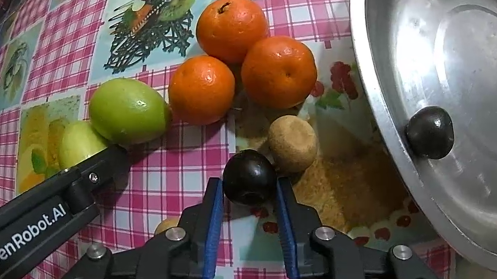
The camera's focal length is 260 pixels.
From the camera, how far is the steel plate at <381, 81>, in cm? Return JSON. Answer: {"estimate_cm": 10.5}
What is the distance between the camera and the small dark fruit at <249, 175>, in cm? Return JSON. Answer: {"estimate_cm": 11.5}
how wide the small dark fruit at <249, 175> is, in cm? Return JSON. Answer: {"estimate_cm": 2.5}
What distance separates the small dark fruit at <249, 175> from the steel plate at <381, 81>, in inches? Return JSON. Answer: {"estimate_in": 2.9}
